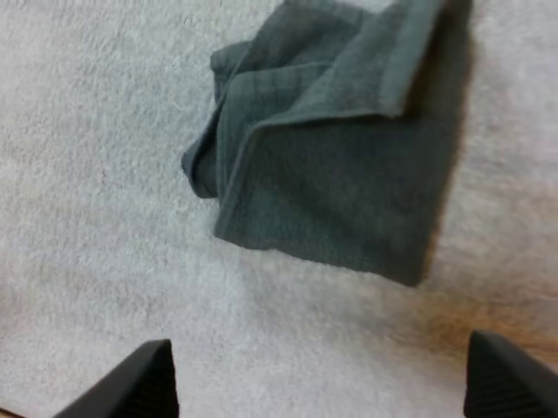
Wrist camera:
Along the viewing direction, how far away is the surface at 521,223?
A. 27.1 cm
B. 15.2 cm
A

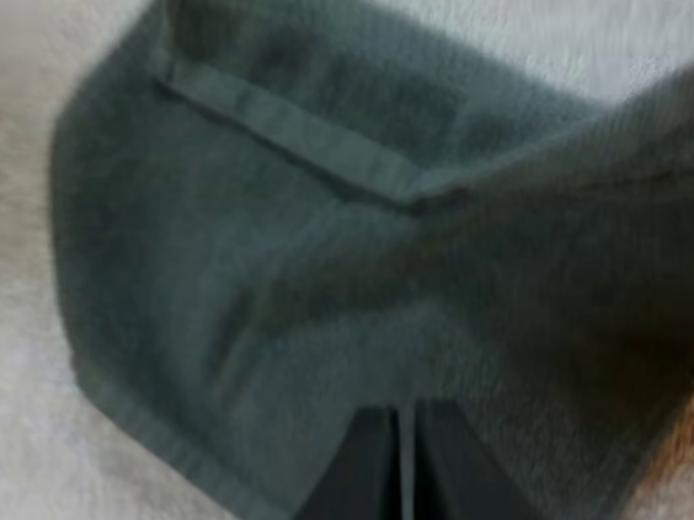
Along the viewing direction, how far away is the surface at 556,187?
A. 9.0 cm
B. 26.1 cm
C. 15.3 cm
B

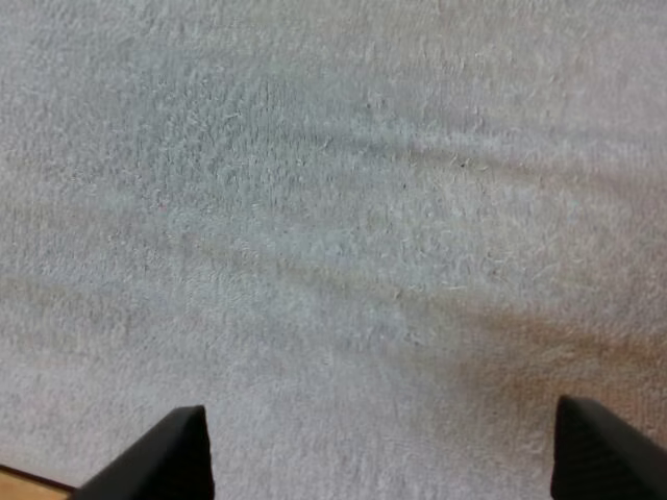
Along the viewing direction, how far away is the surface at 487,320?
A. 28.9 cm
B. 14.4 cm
A

